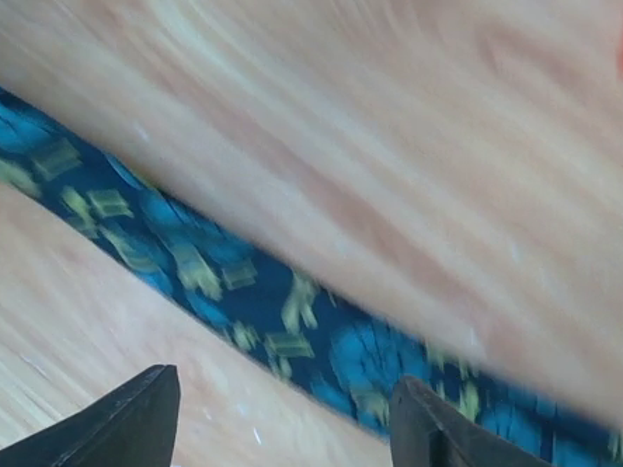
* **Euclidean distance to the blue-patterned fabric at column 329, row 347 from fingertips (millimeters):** 113
